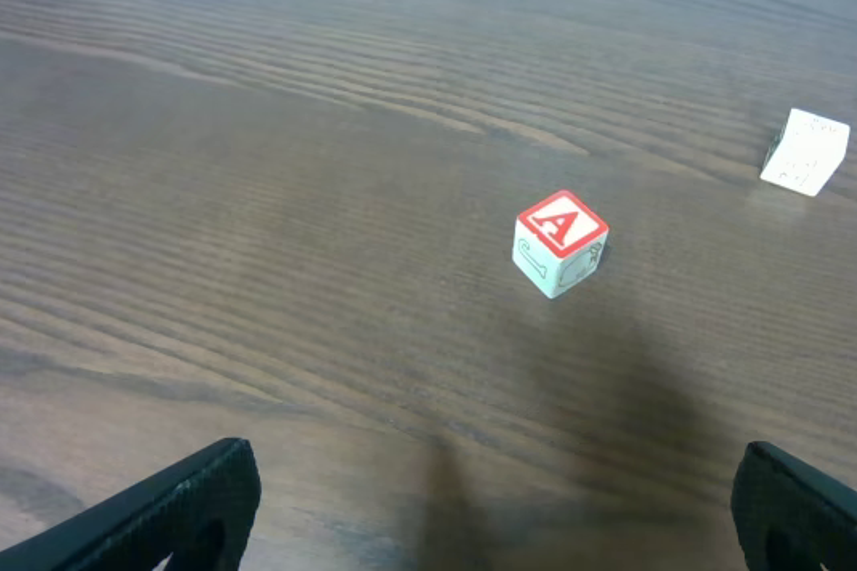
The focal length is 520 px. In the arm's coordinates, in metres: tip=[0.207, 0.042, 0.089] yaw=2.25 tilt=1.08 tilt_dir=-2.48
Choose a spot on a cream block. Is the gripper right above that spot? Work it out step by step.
Cream block: at (806, 151)
Where the gripper would land: (476, 556)
Error right in the picture ≈ 0.163 m
Error up in the picture ≈ 0.181 m
Picture right, in the arm's axes = (cos(yaw), sin(yaw)) = (cos(2.25), sin(2.25)) = (-0.628, 0.778)
Picture up, in the arm's axes = (-sin(yaw), cos(yaw)) = (-0.778, -0.628)
Move = error right × picture right + error up × picture up = 0.163 × (-0.628, 0.778) + 0.181 × (-0.778, -0.628) = (-0.243, 0.013) m
Goal = tip + move = (0.207, 0.042) + (-0.243, 0.013) = (-0.036, 0.055) m
Distance to move = √((-0.243)² + 0.013²) = 0.243 m
Lined up (within 0.02 m)? 0.243 ≥ 0.02, so no
